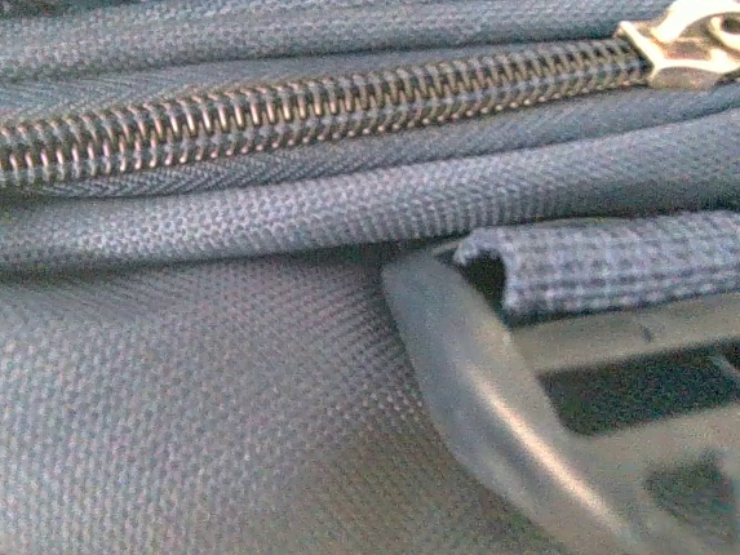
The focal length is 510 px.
(1) In the photo, does the bag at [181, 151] appear to the left of the hand?
Solution: yes
(2) How deep is the bag relative to the fingertips, in the gripper's pointing direction (m)?
Solution: 0.010 m
